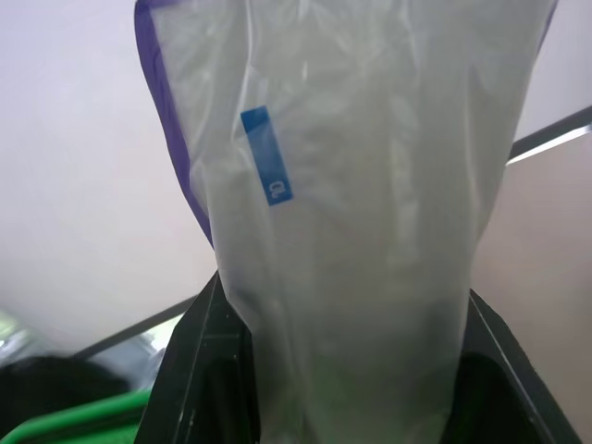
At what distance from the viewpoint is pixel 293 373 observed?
0.220 feet

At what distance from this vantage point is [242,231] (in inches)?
2.55

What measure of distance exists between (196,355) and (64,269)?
0.861 metres

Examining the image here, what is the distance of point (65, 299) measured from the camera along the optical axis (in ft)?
2.679

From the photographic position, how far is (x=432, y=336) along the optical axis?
0.211 ft

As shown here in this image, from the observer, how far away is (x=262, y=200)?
0.064m

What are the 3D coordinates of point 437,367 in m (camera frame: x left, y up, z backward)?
(-0.025, -0.026, -0.065)

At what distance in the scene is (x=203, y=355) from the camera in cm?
6.0

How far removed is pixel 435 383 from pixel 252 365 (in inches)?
1.32

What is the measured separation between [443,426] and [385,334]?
0.022m

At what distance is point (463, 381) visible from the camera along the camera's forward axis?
0.064m

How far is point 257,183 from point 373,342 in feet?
0.114

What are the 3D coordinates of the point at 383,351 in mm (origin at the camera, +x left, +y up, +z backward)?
(-15, -23, -65)

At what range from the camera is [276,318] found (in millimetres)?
66

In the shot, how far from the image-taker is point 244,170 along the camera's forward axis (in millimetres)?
64

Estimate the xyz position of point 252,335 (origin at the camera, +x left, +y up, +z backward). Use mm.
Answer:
(8, -20, -67)
